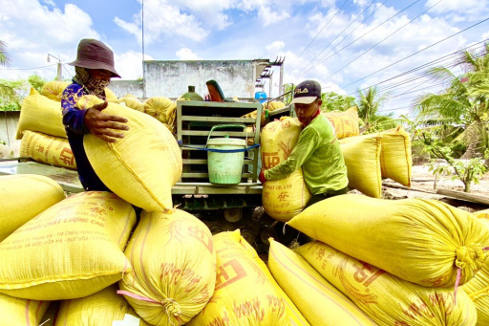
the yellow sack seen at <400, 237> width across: 0.38 m
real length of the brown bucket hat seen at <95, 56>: 0.29 m
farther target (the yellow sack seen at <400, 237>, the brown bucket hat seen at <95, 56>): The brown bucket hat
